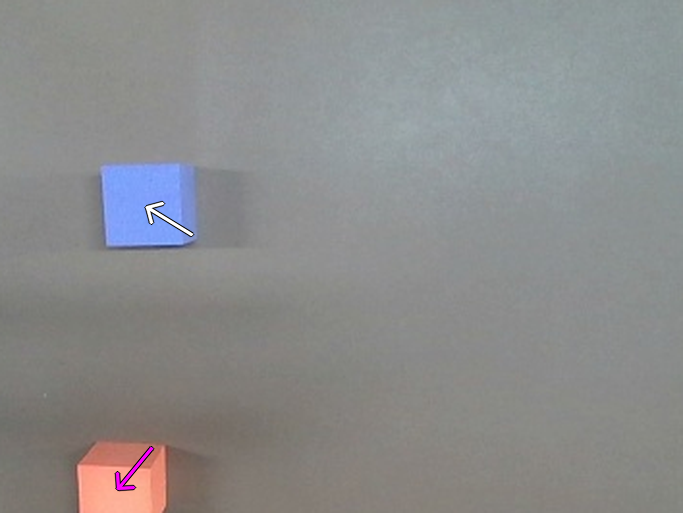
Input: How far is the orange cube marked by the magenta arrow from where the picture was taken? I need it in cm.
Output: Its depth is about 61.6 cm.
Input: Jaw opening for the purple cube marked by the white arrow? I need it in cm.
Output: It measures about 7.2 cm.
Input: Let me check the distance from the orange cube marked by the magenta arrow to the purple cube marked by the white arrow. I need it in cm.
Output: Close to 23.0 cm.
